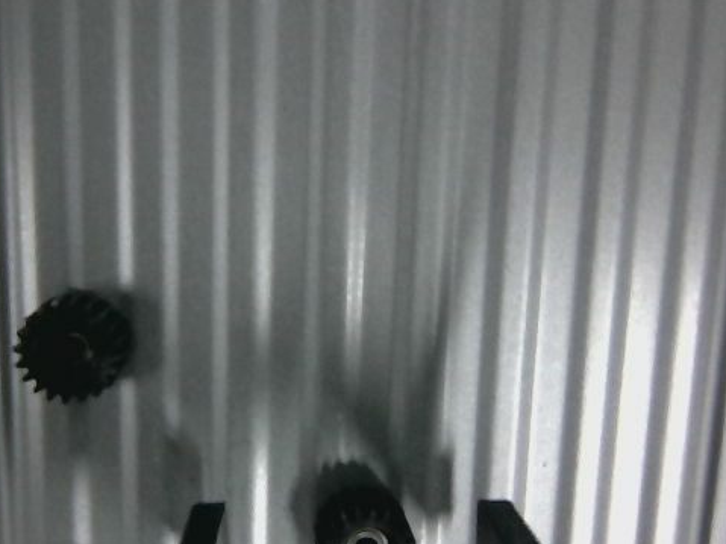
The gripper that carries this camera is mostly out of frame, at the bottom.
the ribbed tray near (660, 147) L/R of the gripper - right
